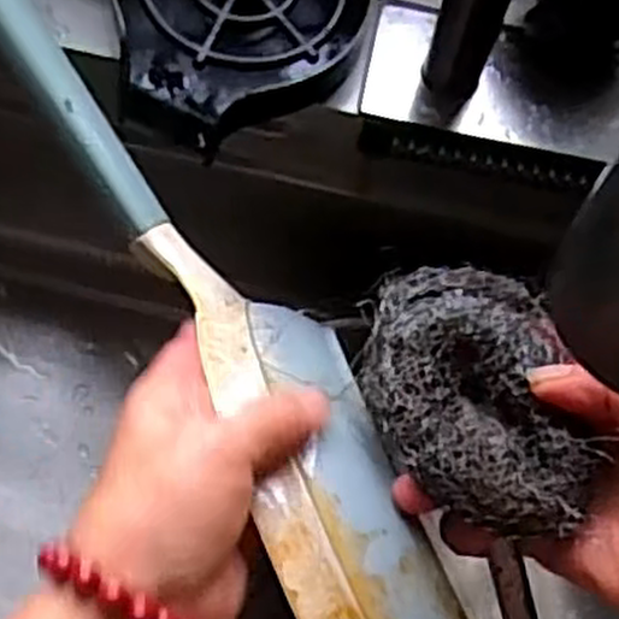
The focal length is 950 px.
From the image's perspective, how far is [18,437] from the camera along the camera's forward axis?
0.594 meters

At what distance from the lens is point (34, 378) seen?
0.603m

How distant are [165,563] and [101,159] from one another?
0.685 ft

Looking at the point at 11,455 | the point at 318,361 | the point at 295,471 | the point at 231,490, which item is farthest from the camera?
the point at 11,455

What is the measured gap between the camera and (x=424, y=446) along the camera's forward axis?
32.8 cm

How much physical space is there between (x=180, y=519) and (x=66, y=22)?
28.3cm

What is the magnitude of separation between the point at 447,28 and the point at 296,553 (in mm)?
248

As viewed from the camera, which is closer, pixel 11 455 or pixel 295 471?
pixel 295 471

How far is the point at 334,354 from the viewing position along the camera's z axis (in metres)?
0.399

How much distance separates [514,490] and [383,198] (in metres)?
0.217

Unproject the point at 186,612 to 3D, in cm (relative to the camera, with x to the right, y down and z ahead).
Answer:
(-3.8, 9.4, 28.8)

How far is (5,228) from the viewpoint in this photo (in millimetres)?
603

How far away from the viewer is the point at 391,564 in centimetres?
32.7

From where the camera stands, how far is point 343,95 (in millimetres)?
461

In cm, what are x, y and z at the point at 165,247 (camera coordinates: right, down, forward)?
(-6.5, -2.8, 43.1)

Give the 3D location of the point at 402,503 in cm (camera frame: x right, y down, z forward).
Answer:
(3.4, 7.0, 33.8)

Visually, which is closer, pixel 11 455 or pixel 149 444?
pixel 149 444

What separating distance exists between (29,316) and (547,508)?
0.397 m

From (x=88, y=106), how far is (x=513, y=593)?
0.278 meters

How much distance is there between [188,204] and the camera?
0.530 meters

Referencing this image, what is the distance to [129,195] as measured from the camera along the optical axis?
427 mm

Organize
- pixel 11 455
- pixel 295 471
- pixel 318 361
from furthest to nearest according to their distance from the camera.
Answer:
pixel 11 455
pixel 318 361
pixel 295 471
